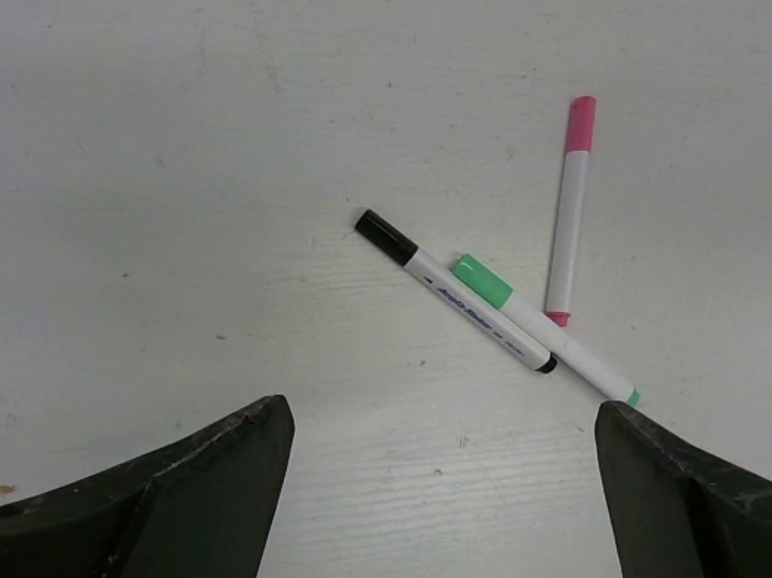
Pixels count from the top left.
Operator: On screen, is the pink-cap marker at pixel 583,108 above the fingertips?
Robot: Yes.
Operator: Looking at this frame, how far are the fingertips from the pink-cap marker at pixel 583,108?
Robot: Roughly 224 mm.
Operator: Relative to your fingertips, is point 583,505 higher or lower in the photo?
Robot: Lower.
